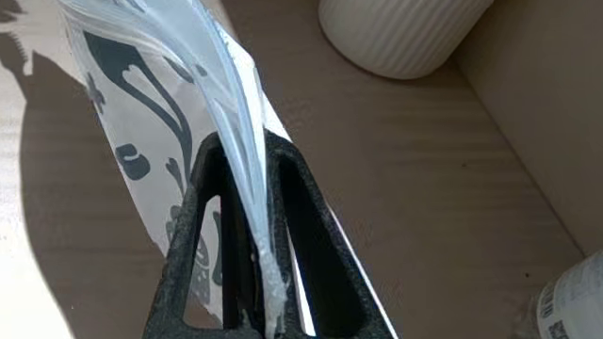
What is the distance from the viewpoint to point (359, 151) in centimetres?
35.4

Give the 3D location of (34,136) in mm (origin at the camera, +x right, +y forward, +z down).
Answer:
(-130, 281, -16)

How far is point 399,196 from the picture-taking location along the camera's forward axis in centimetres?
34.4

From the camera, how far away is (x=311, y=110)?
1.178 feet

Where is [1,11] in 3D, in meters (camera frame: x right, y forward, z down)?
(-0.167, 0.317, -0.089)

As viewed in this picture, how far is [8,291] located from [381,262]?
0.580 ft

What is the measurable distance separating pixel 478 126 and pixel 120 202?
234 millimetres

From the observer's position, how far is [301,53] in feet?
1.26

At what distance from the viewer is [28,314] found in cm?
23.2

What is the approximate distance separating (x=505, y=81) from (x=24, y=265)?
30.1 cm

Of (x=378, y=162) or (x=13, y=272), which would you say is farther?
(x=378, y=162)

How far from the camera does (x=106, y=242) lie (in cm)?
26.3

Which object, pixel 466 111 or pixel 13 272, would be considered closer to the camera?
pixel 13 272

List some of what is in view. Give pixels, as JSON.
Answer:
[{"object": "printed bag", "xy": [145, 43]}]

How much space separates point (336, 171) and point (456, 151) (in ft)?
0.28

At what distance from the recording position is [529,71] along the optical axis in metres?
0.38

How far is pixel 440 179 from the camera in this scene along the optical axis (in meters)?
0.36
